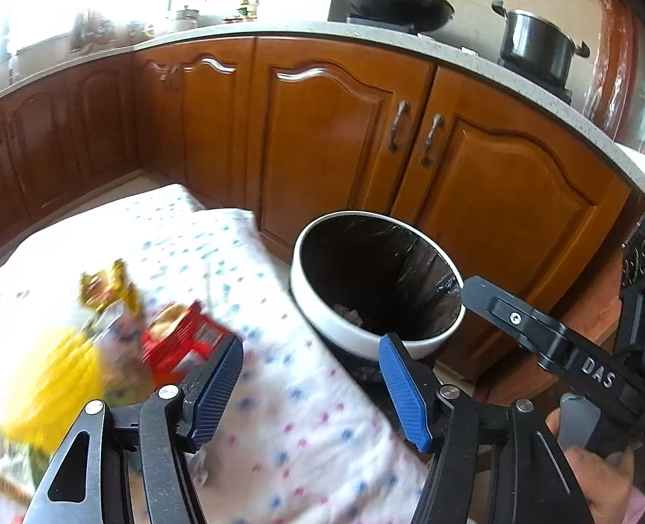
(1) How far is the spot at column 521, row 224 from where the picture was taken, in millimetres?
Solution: 427 millimetres.
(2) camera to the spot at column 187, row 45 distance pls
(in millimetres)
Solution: 623 millimetres.
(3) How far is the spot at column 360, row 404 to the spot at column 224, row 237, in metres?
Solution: 0.231 metres.
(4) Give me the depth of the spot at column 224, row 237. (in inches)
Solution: 12.1 inches.
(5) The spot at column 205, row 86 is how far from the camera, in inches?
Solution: 27.0 inches.
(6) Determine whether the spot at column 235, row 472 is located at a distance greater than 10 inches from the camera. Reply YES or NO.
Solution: NO.
